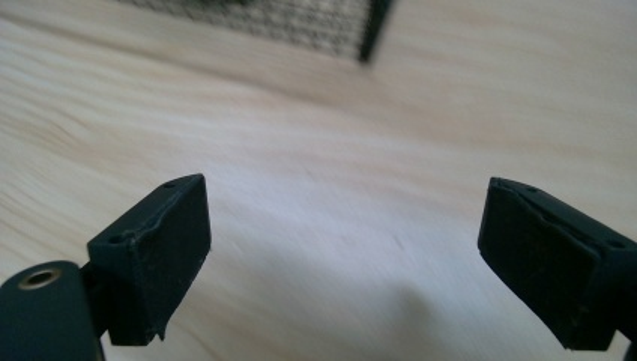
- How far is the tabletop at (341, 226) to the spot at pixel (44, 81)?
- 17.0 cm
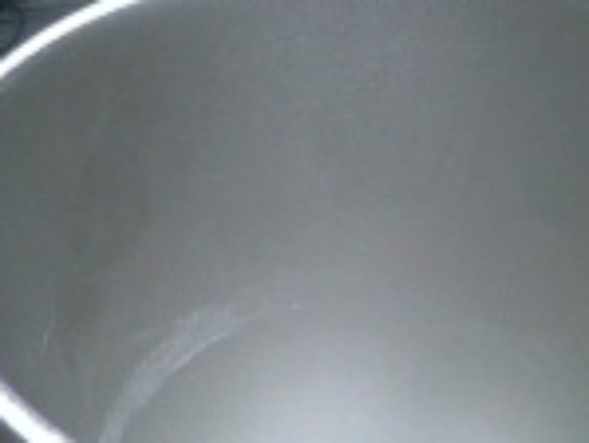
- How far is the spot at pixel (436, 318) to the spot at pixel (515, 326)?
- 1.3 cm
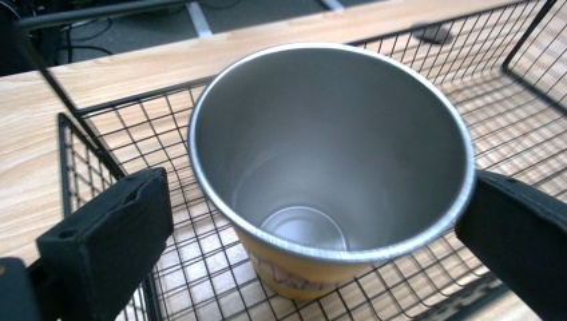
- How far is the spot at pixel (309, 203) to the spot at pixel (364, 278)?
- 5.5 cm
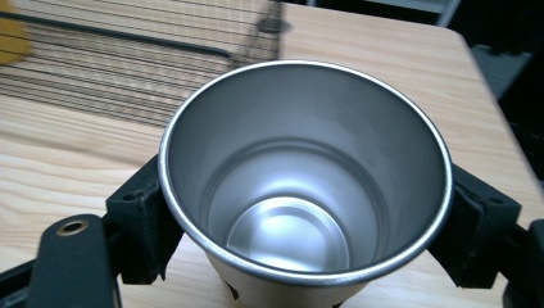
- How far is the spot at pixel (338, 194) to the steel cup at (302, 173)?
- 1.8 cm
